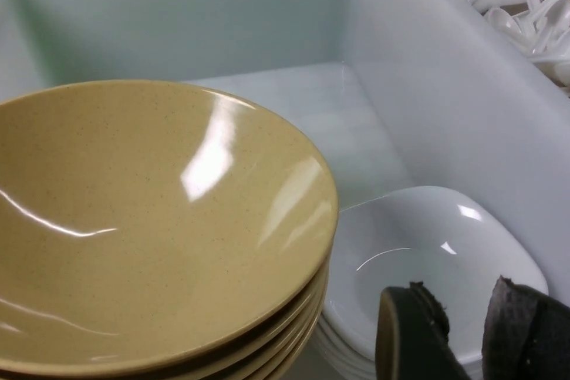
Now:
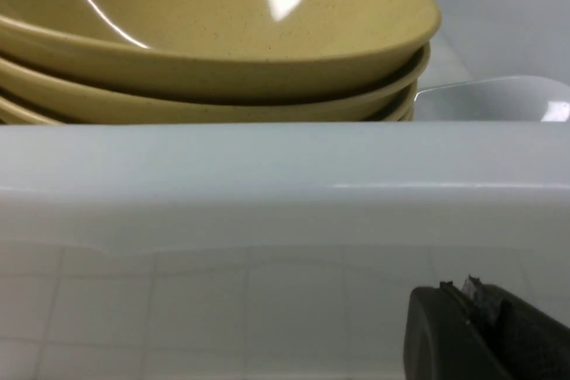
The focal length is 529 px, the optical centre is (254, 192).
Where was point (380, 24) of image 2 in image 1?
[286, 182]
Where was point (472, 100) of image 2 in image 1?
[380, 214]
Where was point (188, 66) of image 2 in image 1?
[107, 374]
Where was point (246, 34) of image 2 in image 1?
[169, 176]
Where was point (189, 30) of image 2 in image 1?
[115, 180]
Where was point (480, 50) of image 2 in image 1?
[393, 116]
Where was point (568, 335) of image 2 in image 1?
on the gripper
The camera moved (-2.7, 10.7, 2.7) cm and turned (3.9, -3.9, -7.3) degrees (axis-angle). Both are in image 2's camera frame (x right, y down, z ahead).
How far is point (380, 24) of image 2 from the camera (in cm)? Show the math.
Same point in image 1: (286, 182)
Lens distortion: small
Without the rotation = (286, 182) rotated by (-3.9, 3.9, 7.3) degrees = (321, 224)
Shift in y = 224 − 24 = 200 px
Pixels from centre = 224 − 192 = 32 px
Depth = (focal length × move down − pixels from centre × move ahead) / shift = (529 × 10.7 − 32 × 2.7) / 200 = (5660.3 − 86.4) / 200 = 5573.9 / 200 = 27.9 cm
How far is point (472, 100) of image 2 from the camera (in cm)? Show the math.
Same point in image 1: (380, 214)
Lens distortion: small
Without the rotation = (380, 214) rotated by (-3.9, 3.9, 7.3) degrees = (413, 270)
Shift in y = 270 − 100 = 170 px
Pixels from centre = 270 − 192 = 78 px
Depth = (focal length × move down − pixels from centre × move ahead) / shift = (529 × 10.7 − 78 × 2.7) / 170 = (5660.3 − 210.6) / 170 = 5449.7 / 170 = 32.1 cm
